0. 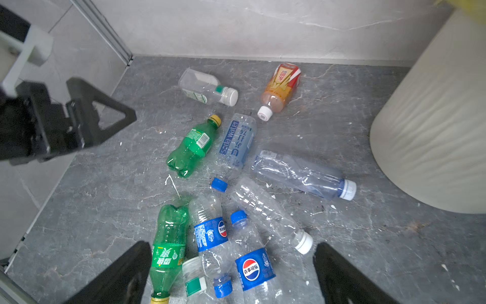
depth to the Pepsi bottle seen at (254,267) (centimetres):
26
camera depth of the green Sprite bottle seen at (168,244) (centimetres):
31
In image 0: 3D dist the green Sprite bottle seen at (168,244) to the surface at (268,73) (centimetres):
45
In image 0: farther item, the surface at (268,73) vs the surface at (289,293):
surface at (268,73)
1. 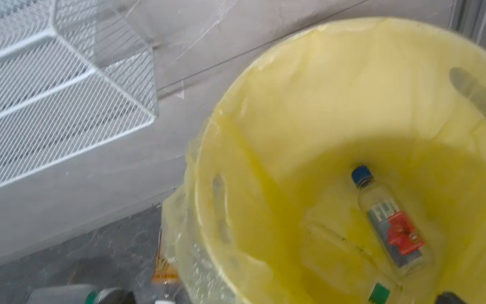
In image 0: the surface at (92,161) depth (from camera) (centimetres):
50
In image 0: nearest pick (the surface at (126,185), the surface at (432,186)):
surface at (432,186)
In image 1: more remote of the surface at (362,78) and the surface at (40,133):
surface at (40,133)
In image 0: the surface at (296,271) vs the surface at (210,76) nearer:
surface at (296,271)
